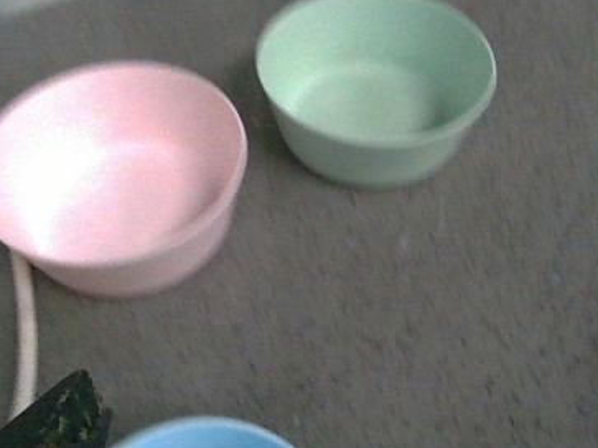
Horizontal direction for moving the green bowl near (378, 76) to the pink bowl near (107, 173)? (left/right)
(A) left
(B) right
(A)
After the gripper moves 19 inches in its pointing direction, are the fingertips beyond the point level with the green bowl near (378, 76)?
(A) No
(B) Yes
(B)
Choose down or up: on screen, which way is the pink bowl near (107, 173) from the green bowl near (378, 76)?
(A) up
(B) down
(B)
